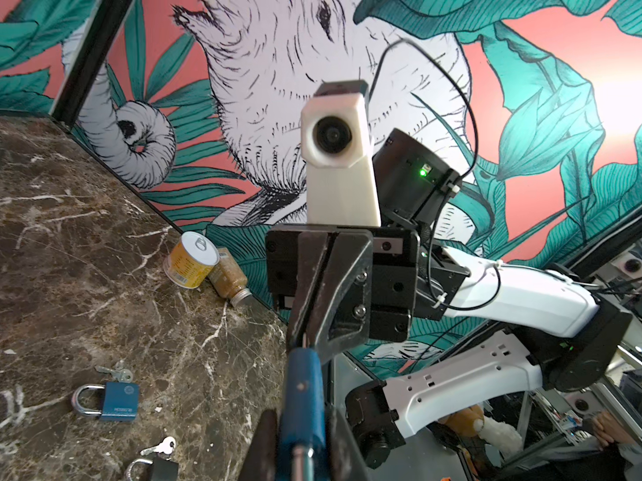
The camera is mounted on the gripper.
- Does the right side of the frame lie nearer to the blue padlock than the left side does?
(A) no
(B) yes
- A
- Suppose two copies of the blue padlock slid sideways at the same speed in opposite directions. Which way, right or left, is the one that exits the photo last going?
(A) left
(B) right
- B
